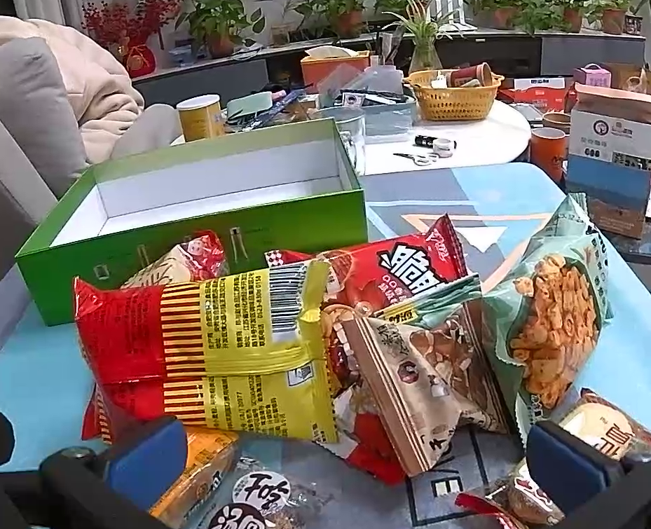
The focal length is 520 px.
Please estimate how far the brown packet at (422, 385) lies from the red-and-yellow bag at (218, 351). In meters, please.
0.094 m
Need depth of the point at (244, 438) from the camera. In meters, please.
0.268 m
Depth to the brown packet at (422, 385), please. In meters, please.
0.223 m
